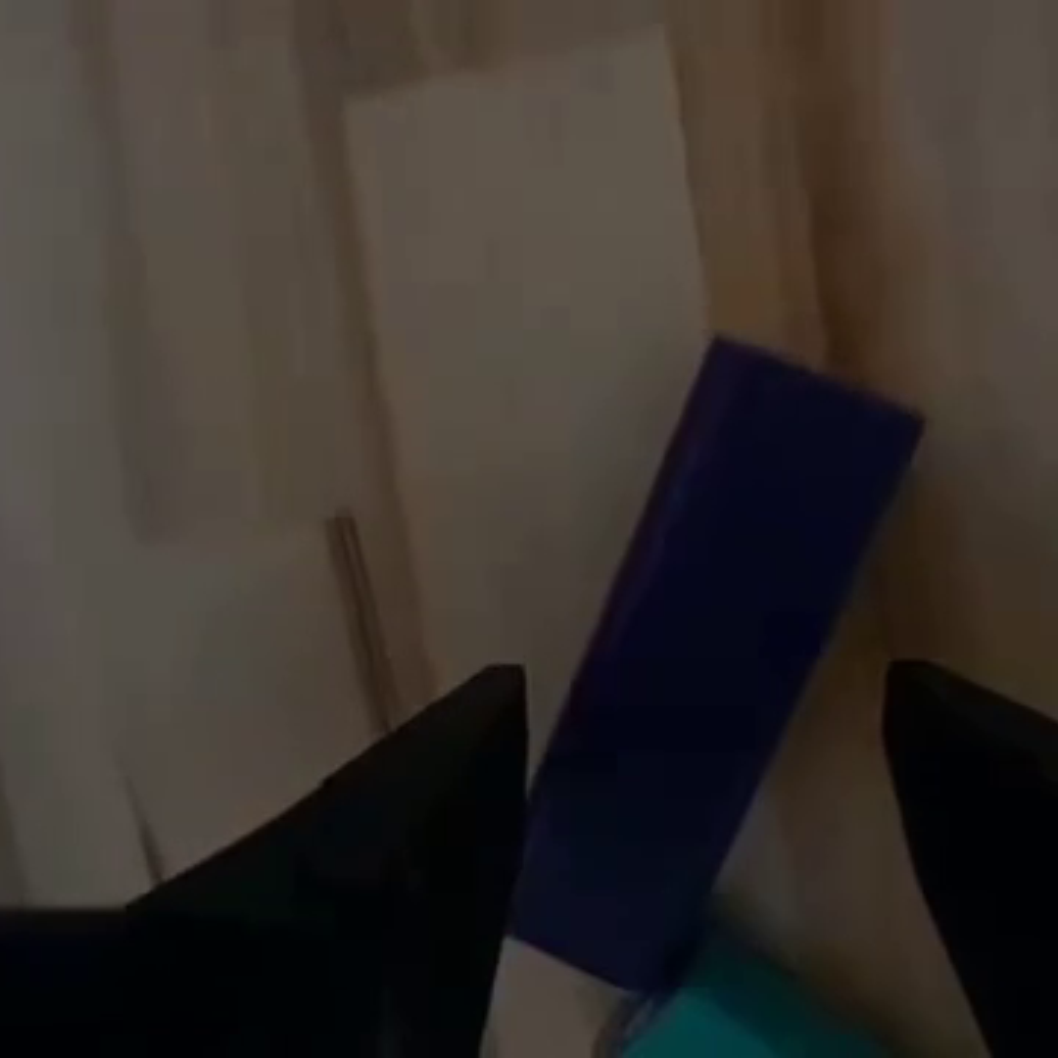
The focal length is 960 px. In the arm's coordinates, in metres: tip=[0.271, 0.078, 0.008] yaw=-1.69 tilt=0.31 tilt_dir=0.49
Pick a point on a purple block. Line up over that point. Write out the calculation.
Purple block: at (712, 683)
Where the gripper would land: (713, 699)
Offset right in the image ≈ 0.000 m
Offset up in the image ≈ 0.002 m
Image right, in the arm's axes = (cos(yaw), sin(yaw)) = (cos(-1.69), sin(-1.69)) = (-0.119, -0.993)
Image up, in the arm's axes = (-sin(yaw), cos(yaw)) = (0.993, -0.119)
Move = offset right × image right + offset up × image up = 0.000 × (-0.119, -0.993) + 0.002 × (0.993, -0.119) = (0.002, 0.000) m
New position = tip + move = (0.271, 0.078) + (0.002, 0.000) = (0.273, 0.078) m
Length of the move = √(0.002² + 0.000²) = 0.002 m
Already lined up (within 0.02 m)? 0.002 < 0.02, so yes
